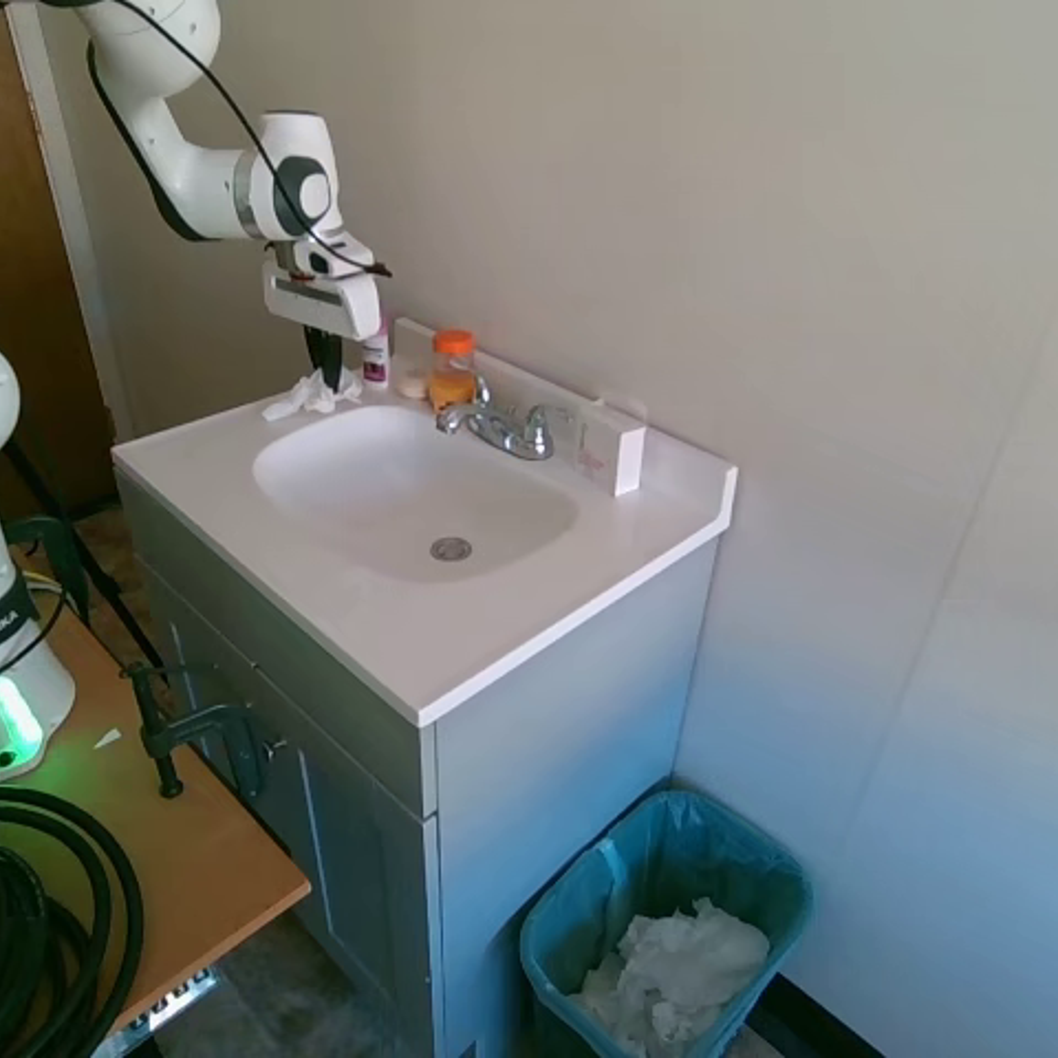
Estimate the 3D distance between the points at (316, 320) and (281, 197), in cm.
20.5
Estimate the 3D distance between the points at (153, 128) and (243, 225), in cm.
12.5
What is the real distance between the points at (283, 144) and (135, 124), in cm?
15.7
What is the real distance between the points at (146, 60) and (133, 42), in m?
0.019
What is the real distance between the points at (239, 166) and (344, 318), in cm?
20.8
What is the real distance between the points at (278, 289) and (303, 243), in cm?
12.0
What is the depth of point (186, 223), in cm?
96.0
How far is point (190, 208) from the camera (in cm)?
94.4
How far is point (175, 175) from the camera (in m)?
0.925
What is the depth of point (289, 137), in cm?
95.7
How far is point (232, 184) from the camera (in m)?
0.925
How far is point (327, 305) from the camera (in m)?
1.078
